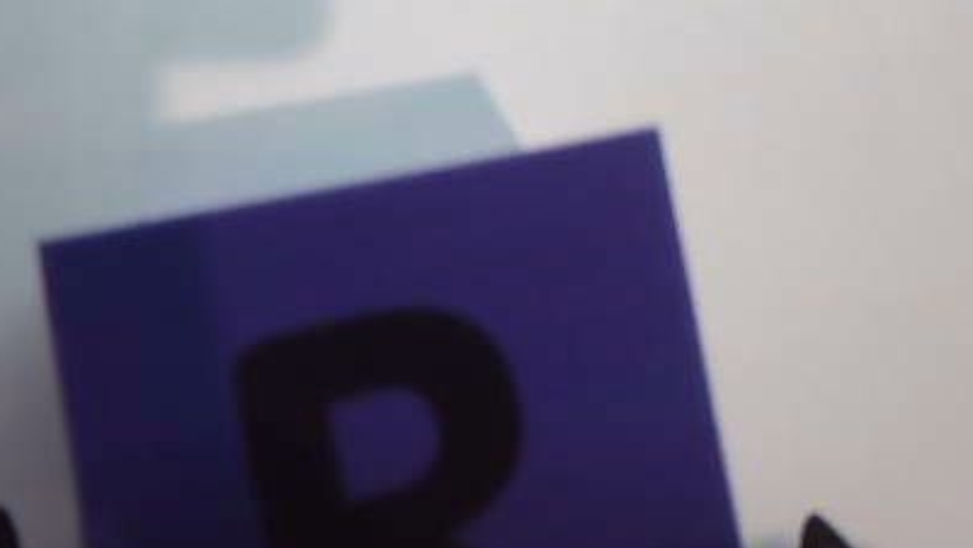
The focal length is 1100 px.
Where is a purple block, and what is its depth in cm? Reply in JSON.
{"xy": [396, 432], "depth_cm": 8.5}
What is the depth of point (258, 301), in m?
0.084
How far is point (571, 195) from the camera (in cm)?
8.9
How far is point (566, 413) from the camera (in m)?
0.088
